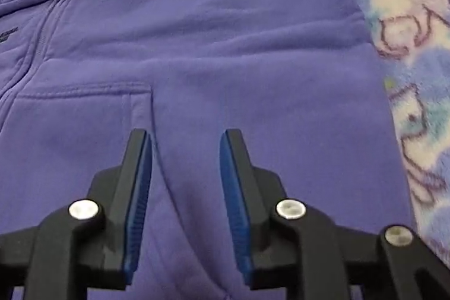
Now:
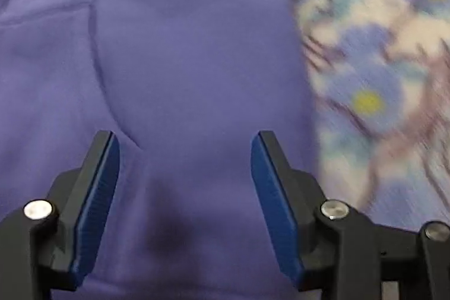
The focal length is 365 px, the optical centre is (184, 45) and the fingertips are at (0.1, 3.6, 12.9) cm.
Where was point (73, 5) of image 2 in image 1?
[121, 87]
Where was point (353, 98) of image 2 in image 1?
out of view
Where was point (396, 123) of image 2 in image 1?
out of view
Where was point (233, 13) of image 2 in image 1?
[329, 128]
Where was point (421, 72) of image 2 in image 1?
out of view
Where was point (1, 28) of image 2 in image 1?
[29, 102]
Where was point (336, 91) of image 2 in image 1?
[439, 230]
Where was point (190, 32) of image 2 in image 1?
[279, 151]
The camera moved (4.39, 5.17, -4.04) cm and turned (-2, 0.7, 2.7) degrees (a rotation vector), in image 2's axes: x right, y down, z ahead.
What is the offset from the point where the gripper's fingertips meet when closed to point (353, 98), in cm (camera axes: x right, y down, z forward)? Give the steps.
Match in image 1: out of view, so can't triangulate
Estimated depth ≈ 15.8 cm
Right of the camera ≈ 8.0 cm
Down from the camera ≈ 2.5 cm
Offset = (right, down, depth) − fingertips = (8.0, 2.5, 15.8) − (0.1, 3.6, 12.9) = (7.9, -1.1, 2.9) cm
Between the fingers? no
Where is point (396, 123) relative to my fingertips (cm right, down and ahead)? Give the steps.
Match in image 1: out of view, so can't triangulate
Estimated depth ≈ 14.0 cm
Right of the camera ≈ 9.5 cm
Down from the camera ≈ 3.5 cm
Offset = (right, down, depth) − fingertips = (9.5, 3.5, 14.0) − (0.1, 3.6, 12.9) = (9.4, -0.1, 1.1) cm
Between the fingers? no
